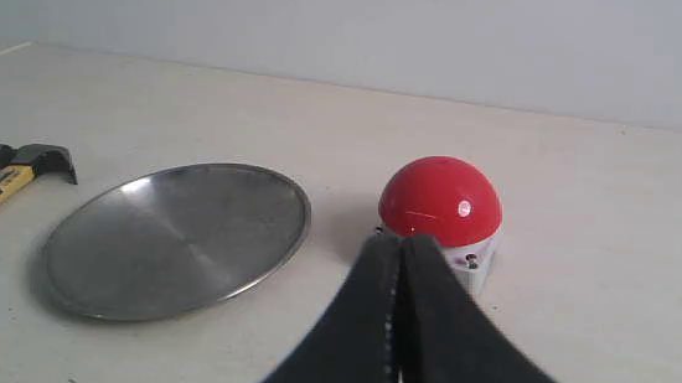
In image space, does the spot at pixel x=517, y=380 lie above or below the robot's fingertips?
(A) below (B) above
A
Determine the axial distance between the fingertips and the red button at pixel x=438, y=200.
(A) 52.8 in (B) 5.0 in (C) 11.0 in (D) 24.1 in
C
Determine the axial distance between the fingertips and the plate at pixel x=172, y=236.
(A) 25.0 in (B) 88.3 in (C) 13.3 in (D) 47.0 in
C
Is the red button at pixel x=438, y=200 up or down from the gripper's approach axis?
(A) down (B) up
A
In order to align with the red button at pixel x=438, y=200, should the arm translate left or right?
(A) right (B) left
A
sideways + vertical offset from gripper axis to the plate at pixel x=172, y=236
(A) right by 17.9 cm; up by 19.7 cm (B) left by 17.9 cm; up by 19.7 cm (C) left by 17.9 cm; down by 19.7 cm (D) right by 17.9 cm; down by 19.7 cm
C
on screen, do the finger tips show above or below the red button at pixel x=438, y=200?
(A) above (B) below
B
